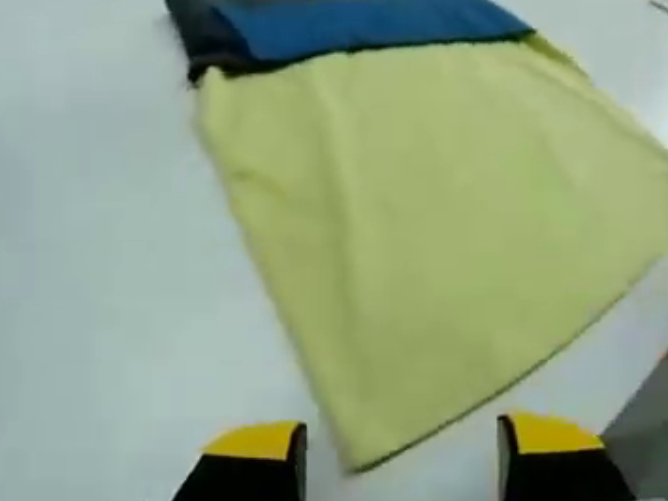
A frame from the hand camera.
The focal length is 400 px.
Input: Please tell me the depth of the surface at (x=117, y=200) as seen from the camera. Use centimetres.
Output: 19.3 cm.
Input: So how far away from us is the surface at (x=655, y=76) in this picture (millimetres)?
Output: 383 mm.
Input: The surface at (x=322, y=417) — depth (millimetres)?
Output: 146 mm.
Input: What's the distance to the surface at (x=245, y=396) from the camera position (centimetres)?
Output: 14.8 cm.
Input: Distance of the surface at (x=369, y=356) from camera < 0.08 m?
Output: Nope.
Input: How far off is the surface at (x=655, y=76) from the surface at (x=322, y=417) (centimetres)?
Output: 59.0 cm.
